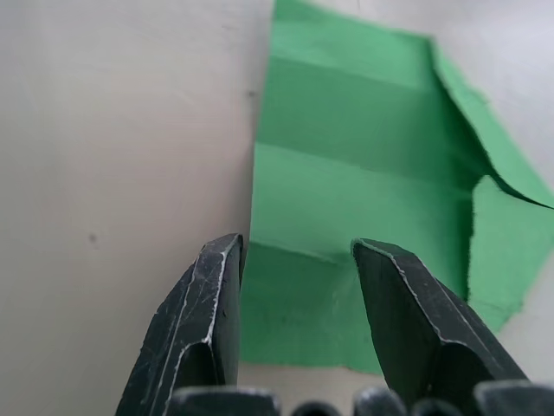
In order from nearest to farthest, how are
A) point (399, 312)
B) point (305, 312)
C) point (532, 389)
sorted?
point (532, 389), point (399, 312), point (305, 312)

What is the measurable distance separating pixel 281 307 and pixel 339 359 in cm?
2.6

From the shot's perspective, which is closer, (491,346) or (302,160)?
(491,346)

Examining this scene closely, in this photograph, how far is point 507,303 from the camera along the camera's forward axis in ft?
0.380

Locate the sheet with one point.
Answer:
(363, 191)

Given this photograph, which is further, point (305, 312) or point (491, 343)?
point (305, 312)

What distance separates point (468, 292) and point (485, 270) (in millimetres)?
11

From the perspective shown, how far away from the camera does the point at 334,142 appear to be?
12.8 centimetres

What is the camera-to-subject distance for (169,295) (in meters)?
0.068

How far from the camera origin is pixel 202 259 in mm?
77

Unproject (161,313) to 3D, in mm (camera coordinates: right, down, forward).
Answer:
(-22, 21, 64)

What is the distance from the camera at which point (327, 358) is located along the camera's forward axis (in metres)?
0.104

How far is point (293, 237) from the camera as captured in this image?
106 millimetres

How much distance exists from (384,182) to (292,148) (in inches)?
1.41

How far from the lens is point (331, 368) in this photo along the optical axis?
4.16 inches

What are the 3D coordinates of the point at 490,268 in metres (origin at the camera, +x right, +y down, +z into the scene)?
(0.076, 0.022, 0.119)

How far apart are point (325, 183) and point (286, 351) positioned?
5.6cm

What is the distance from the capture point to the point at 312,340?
0.334 feet
